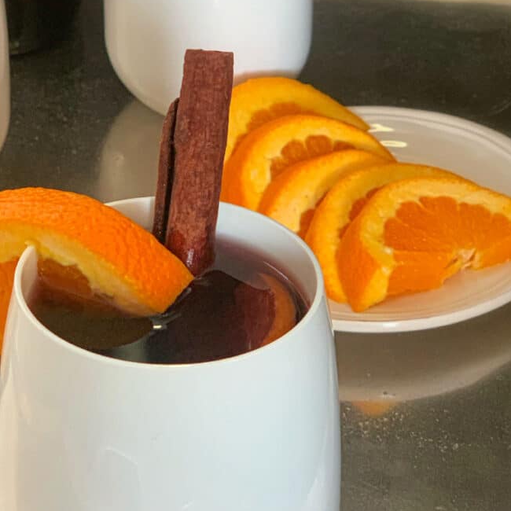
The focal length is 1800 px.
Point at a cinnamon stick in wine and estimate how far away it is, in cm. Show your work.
Position in the image: (195, 159)
Opposite edges: (187, 267), (208, 51)
Apparent span = sqrt((208 - 187)^2 + (267 - 51)^2) = 217 px
Actual span: about 5.1 cm
Distance = focal length * actual span / apparent span = 1800 * 5.1 / 217 = 42.3 cm
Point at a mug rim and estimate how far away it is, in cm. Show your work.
Position in the image: (198, 365)
Opposite edges: (8, 324), (324, 292)
Apparent span = sqrt((324 - 8)^2 + (324 - 292)^2) = 318 px
Actual span: about 6.9 cm
Distance = focal length * actual span / apparent span = 1800 * 6.9 / 318 = 39.1 cm
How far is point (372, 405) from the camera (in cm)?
53.9
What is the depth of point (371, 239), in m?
0.548
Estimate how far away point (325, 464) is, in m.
0.401
